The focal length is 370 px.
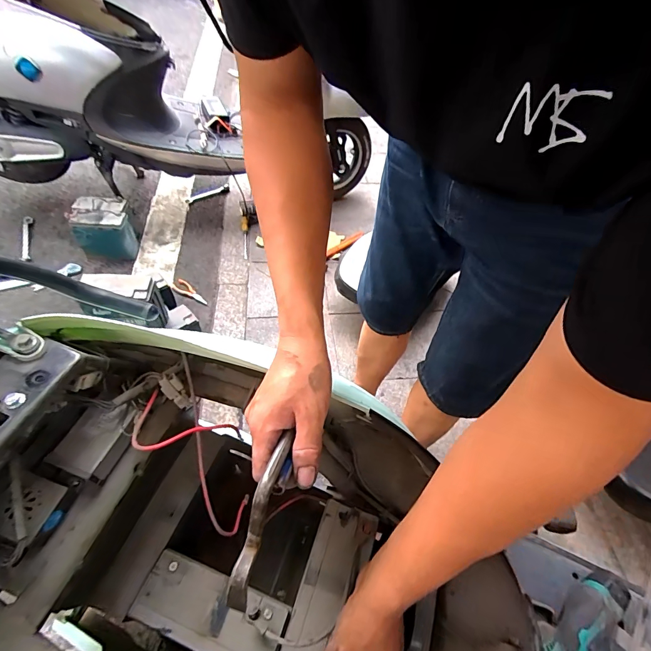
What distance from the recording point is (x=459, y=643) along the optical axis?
41.6cm

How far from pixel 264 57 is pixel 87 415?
387 millimetres

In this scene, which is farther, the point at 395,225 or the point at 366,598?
the point at 395,225

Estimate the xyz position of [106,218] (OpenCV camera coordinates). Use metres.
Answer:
(-0.762, -0.374, 1.297)

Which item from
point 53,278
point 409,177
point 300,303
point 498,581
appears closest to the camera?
point 300,303

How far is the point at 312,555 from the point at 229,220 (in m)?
1.418

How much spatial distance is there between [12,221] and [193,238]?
2.303ft

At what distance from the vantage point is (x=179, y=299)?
4.301 ft

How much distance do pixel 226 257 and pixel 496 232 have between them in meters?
1.208

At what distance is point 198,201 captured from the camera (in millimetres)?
1682

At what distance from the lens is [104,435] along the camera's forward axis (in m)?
0.386

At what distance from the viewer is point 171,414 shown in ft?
1.465

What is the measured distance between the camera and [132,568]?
45.8 cm

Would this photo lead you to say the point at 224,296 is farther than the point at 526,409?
Yes

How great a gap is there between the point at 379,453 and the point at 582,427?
345 millimetres

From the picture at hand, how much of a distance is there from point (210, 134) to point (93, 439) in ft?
4.438

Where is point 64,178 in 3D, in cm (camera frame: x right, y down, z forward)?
(-115.5, -65.3, 164.9)

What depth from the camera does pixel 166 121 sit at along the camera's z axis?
137.5 centimetres

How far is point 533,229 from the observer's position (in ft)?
1.459

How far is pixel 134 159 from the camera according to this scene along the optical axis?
1384 millimetres

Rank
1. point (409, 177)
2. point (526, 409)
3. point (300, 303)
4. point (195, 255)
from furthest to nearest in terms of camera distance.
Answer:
1. point (195, 255)
2. point (409, 177)
3. point (300, 303)
4. point (526, 409)

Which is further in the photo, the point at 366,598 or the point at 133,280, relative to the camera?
the point at 133,280

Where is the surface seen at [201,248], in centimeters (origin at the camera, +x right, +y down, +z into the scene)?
(-50.2, -31.1, 151.1)
